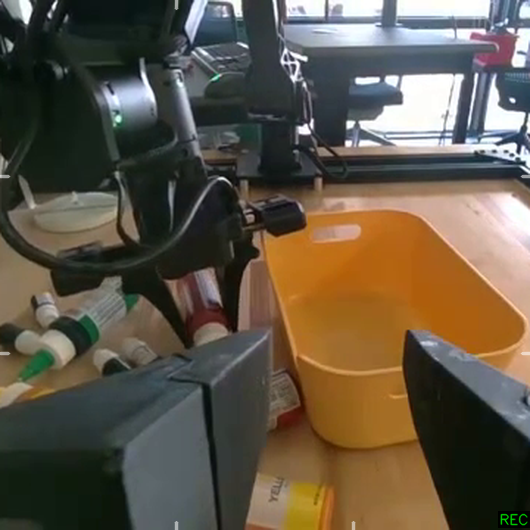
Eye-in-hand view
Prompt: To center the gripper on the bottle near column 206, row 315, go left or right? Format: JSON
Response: {"estimate": "left"}

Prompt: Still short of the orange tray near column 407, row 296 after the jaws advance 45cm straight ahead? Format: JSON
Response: {"estimate": false}

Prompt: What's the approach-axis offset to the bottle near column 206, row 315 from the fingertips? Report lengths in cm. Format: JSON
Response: {"estimate_cm": 22.1}

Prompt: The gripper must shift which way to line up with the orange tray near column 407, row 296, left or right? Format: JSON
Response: {"estimate": "right"}

